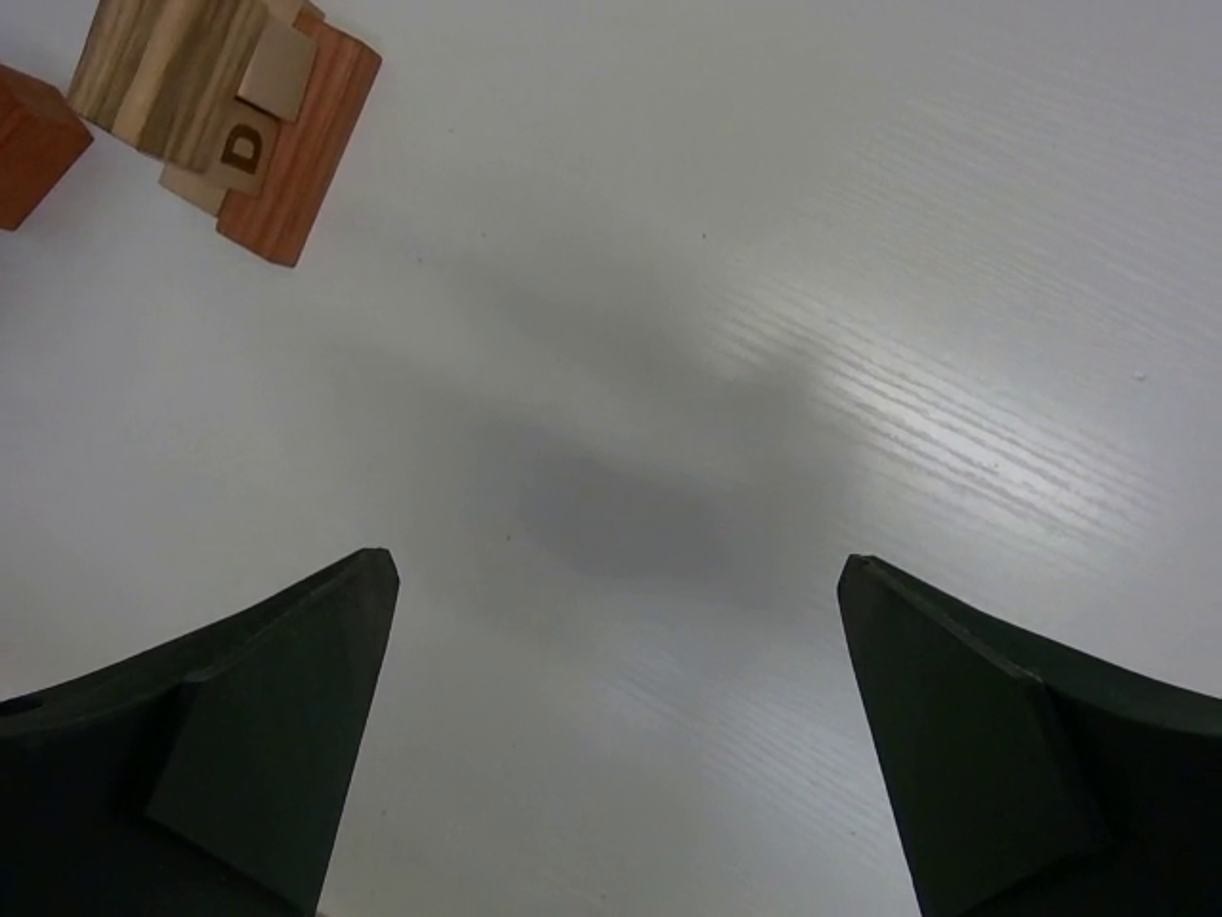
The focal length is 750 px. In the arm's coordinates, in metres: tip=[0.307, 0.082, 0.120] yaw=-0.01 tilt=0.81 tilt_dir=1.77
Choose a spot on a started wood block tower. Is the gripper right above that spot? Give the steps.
Started wood block tower: pixel (243, 94)
Going straight down, the gripper lands at: (690, 501)
Error right in the image ≈ -0.148 m
Error up in the image ≈ 0.143 m
Image right, in the arm's axes = (cos(yaw), sin(yaw)) = (cos(-0.01), sin(-0.01)) = (1.000, -0.010)
Image up, in the arm's axes = (-sin(yaw), cos(yaw)) = (0.010, 1.000)
Move = error right × image right + error up × image up = -0.148 × (1.000, -0.010) + 0.143 × (0.010, 1.000) = (-0.147, 0.144) m
New position = tip + move = (0.307, 0.082) + (-0.147, 0.144) = (0.160, 0.226) m
Distance to move = √((-0.147)² + 0.144²) = 0.206 m
Lined up (within 0.02 m)? 0.206 ≥ 0.02, so no
